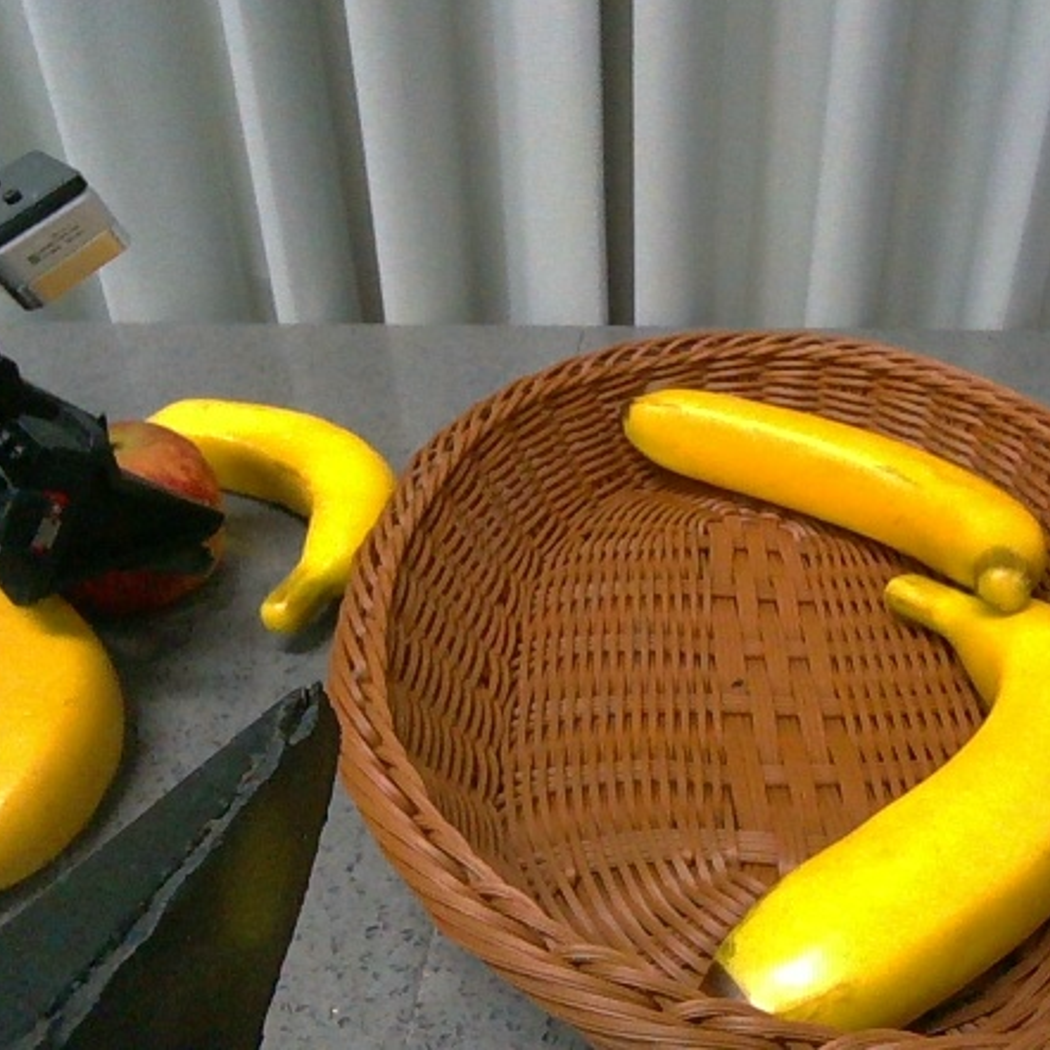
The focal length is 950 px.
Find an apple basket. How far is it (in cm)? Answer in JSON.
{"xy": [625, 682], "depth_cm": 31.9}
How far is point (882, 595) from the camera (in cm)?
35.9
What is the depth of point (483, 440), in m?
0.37
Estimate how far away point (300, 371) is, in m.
0.58
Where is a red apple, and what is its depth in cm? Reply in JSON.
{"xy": [150, 450], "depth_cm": 36.1}
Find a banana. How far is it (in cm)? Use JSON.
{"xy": [854, 478], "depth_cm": 36.8}
